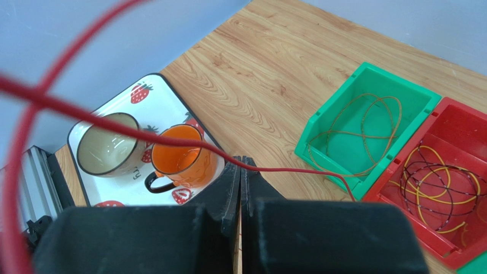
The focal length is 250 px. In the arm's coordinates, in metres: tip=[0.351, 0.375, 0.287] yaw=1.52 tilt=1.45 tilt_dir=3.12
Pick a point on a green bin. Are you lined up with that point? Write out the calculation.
Green bin: pixel (411, 91)
Spot straight below the gripper: (279, 240)
Gap right in the picture ≈ 0.216 m
Gap up in the picture ≈ 0.181 m
Picture right, in the arm's axes = (cos(yaw), sin(yaw)) = (cos(1.52), sin(1.52)) = (0.051, 0.999)
Picture up, in the arm's axes = (-sin(yaw), cos(yaw)) = (-0.999, 0.051)
Move = gap right × picture right + gap up × picture up = 0.216 × (0.051, 0.999) + 0.181 × (-0.999, 0.051) = (-0.170, 0.225) m
Goal = tip + move = (0.351, 0.375) + (-0.170, 0.225) = (0.181, 0.600) m
Length of the move = √((-0.170)² + 0.225²) = 0.282 m
Lined up (within 0.02 m)? 0.282 ≥ 0.02, so no
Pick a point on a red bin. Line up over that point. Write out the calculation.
Red bin: pixel (457, 123)
Spot straight below the gripper: (279, 240)
Gap right in the picture ≈ 0.265 m
Gap up in the picture ≈ 0.133 m
Picture right, in the arm's axes = (cos(yaw), sin(yaw)) = (cos(1.52), sin(1.52)) = (0.051, 0.999)
Picture up, in the arm's axes = (-sin(yaw), cos(yaw)) = (-0.999, 0.051)
Move = gap right × picture right + gap up × picture up = 0.265 × (0.051, 0.999) + 0.133 × (-0.999, 0.051) = (-0.119, 0.272) m
Goal = tip + move = (0.351, 0.375) + (-0.119, 0.272) = (0.232, 0.647) m
Length of the move = √((-0.119)² + 0.272²) = 0.297 m
Lined up already (within 0.02 m)? 0.297 ≥ 0.02, so no
